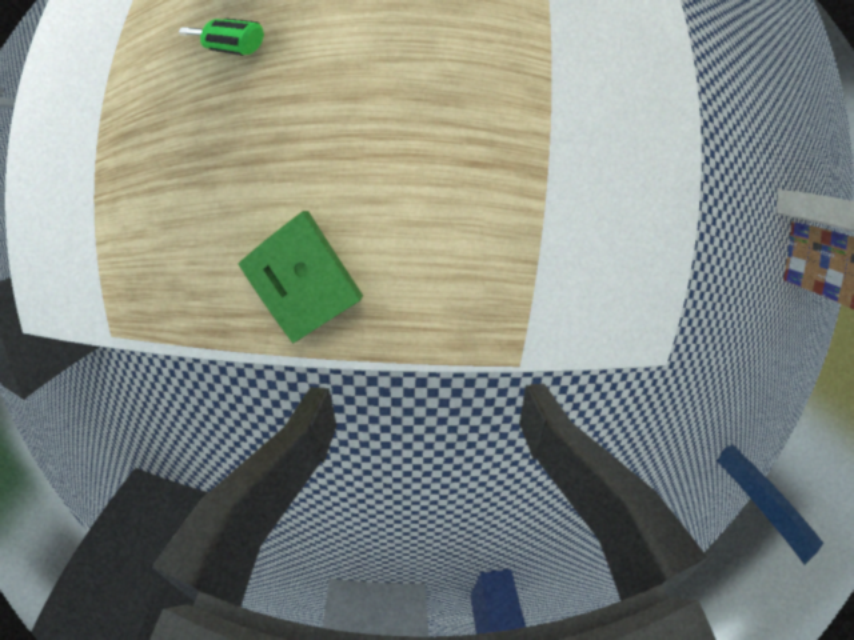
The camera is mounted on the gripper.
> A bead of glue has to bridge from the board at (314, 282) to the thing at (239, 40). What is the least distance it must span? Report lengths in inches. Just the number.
5.0
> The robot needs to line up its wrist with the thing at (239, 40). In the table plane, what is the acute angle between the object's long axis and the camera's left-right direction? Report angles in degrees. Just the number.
27
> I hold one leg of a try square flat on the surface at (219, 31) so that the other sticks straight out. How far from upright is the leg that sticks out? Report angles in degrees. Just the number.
8
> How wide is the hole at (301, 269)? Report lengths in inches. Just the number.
0.4
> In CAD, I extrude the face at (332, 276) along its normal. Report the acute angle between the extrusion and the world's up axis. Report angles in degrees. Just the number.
1
